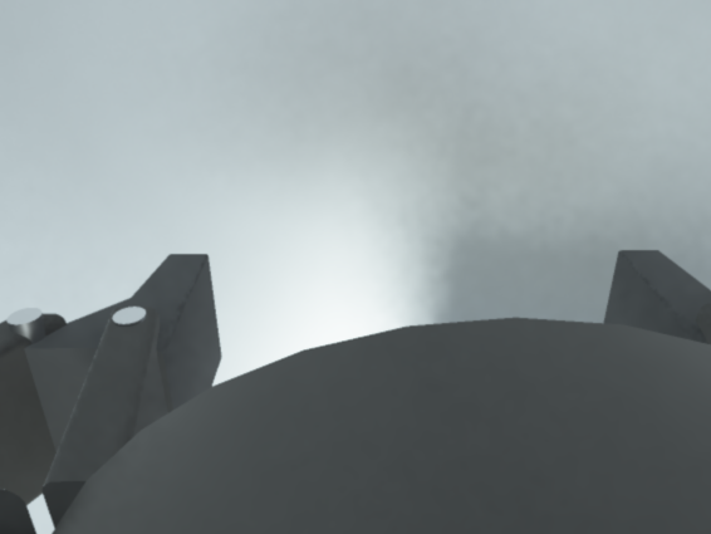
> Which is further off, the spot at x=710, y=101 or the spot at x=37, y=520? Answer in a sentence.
I'd go with the spot at x=37, y=520.
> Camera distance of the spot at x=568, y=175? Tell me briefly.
Close to 6 in.
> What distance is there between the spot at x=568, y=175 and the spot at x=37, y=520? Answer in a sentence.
The distance is about 9 in.
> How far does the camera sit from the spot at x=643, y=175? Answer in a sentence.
That's 6 in.
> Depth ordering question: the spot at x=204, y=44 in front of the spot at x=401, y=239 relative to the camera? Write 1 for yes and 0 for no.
1
